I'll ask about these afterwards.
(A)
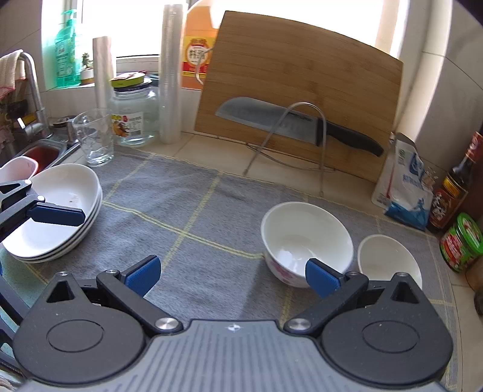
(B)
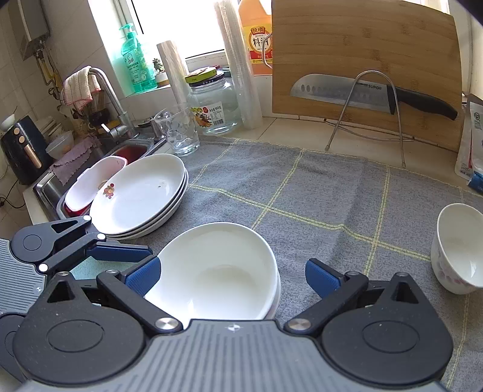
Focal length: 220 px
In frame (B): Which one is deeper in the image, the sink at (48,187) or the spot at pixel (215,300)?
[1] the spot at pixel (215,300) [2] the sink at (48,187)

2

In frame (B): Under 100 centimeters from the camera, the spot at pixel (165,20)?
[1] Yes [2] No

1

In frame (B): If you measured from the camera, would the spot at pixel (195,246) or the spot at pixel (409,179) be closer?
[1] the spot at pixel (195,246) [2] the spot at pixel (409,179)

1

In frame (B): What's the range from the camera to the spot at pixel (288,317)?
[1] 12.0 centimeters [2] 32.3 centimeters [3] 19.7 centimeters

3

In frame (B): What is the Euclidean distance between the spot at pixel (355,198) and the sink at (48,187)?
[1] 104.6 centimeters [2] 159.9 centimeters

1

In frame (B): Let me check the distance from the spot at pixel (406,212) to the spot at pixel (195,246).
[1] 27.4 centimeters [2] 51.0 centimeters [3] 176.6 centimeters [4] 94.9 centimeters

1

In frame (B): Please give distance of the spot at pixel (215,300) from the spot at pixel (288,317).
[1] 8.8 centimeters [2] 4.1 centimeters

1

